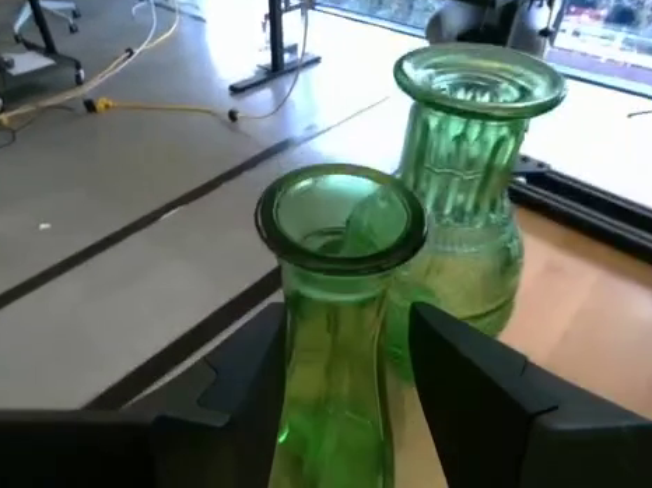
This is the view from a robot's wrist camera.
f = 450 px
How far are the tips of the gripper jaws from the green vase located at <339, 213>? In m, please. about 0.026 m
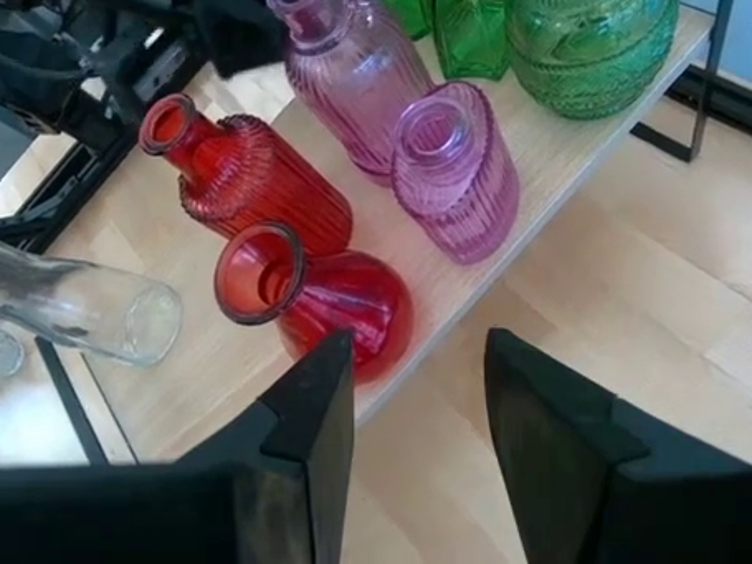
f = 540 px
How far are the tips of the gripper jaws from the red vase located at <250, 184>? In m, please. about 0.160 m
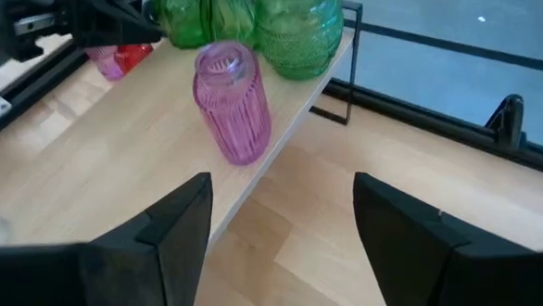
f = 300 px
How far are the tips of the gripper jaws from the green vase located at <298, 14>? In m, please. about 0.160 m
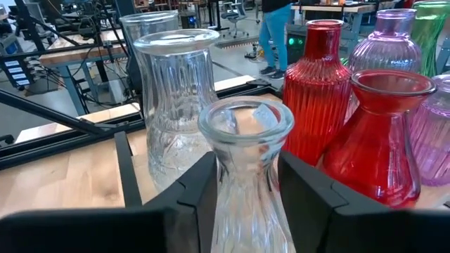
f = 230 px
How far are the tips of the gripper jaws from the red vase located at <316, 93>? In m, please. about 0.113 m
